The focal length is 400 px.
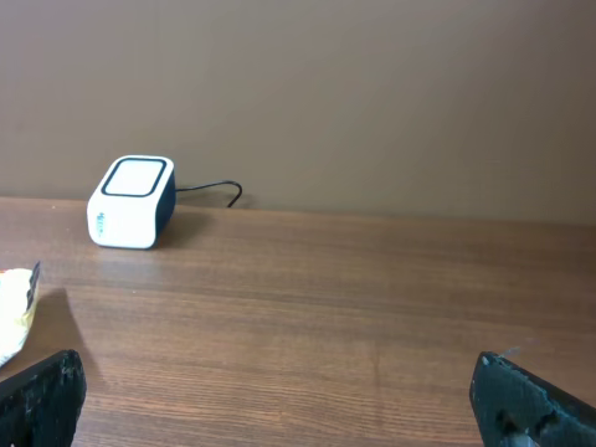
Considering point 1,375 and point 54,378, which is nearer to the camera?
point 54,378

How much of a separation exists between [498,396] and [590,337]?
404 mm

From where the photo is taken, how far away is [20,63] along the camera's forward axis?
558 mm

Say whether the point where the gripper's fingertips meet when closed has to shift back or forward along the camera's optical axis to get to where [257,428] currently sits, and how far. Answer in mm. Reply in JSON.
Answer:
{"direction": "forward", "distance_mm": 193}

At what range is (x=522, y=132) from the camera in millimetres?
574

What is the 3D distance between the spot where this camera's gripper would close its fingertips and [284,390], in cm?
24.6

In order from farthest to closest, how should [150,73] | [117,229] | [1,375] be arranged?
1. [150,73]
2. [117,229]
3. [1,375]

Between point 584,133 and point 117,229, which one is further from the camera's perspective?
point 584,133

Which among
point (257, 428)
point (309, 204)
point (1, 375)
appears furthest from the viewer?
point (309, 204)

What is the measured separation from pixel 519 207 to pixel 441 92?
0.220 meters

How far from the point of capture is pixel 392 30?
0.523 meters

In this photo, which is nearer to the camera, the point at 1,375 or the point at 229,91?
the point at 1,375

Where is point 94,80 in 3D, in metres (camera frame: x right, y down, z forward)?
(-0.294, -0.207, 0.564)

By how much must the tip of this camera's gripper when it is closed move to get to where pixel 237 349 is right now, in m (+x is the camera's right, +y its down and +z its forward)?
(-0.049, 0.078, 0.263)

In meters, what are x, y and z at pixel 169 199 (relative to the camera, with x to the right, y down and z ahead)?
(-0.176, -0.033, 0.543)

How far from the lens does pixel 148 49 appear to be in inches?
21.40

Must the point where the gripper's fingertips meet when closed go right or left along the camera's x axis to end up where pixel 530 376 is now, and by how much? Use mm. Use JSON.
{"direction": "right", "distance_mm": 50}

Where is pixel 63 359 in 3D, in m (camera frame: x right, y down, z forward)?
(-0.051, 0.030, 0.085)

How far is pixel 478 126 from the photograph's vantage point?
572 mm

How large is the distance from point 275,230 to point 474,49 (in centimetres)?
35.5

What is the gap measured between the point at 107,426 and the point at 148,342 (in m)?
0.088

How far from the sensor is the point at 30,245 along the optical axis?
502 mm

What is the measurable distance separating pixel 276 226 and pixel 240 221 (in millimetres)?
56

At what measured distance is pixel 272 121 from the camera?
580mm

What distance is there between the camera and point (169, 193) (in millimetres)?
540

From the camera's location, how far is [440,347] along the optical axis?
37.5cm

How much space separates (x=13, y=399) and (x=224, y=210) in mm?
568
